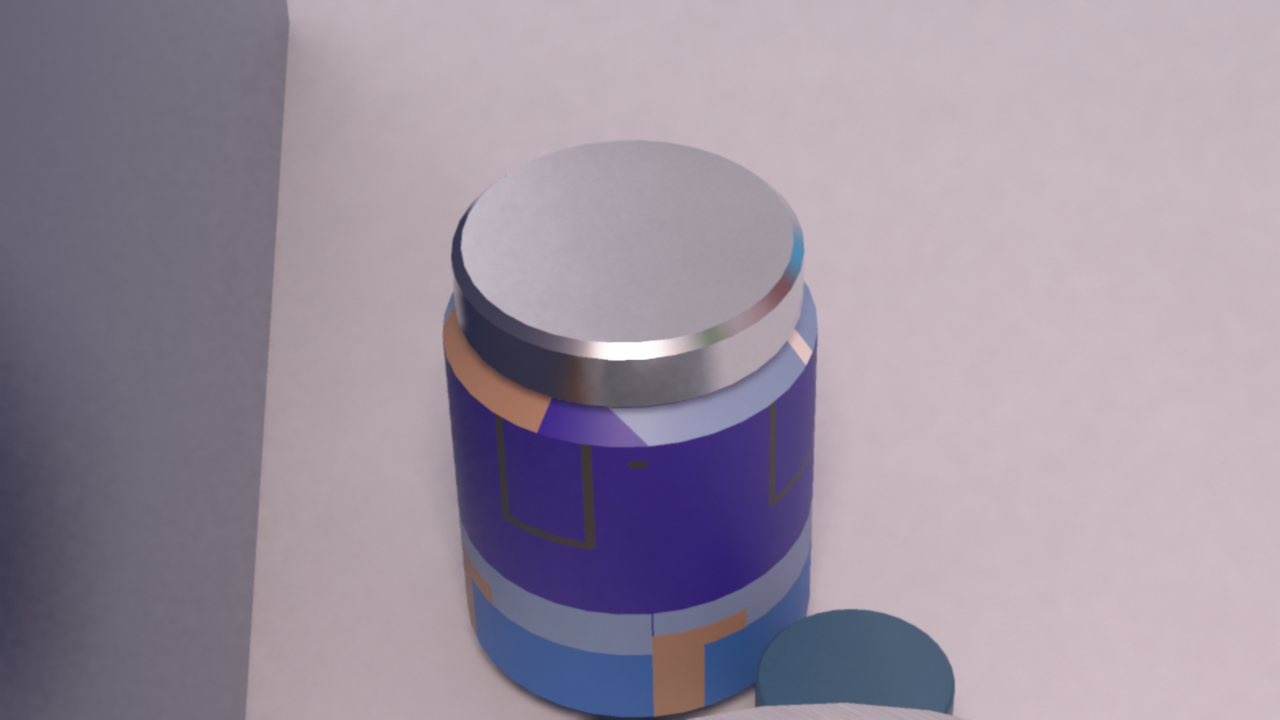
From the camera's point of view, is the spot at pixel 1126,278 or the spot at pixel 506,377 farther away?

Comparing how far the spot at pixel 506,377 and the spot at pixel 1126,278 are from the camera, the farther is the spot at pixel 1126,278.

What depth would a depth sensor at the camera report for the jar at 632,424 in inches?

From where the picture was taken, the jar at 632,424 is about 18.1 in away.

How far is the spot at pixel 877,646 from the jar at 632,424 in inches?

The real-world distance between the spot at pixel 877,646 and the jar at 632,424 is approximately 2.7 in.

